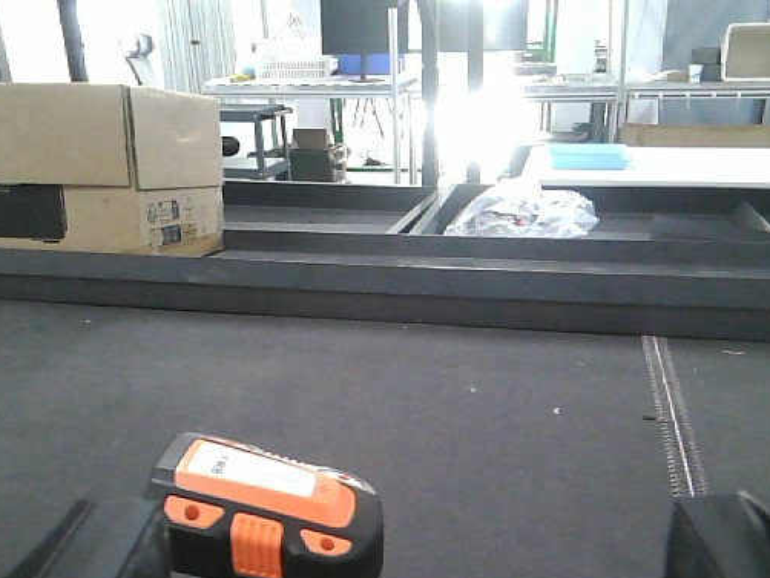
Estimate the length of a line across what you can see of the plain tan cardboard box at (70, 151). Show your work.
Actual size ≈ 22.4 cm
Endpoints: (70, 85), (70, 249)
Size in the image = 249 − 85 = 164 px
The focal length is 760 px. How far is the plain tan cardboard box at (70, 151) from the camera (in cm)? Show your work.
Depth = focal length × actual size ÷ size in the image = 760 × 22.4 ÷ 164 = 103.8 cm
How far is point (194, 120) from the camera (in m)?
1.169
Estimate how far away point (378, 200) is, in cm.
191.7
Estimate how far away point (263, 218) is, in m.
1.818
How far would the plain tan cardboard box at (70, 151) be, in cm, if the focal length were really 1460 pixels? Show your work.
Depth = focal length × actual size ÷ size in the image = 1460 × 22.4 ÷ 164 = 199.4 cm
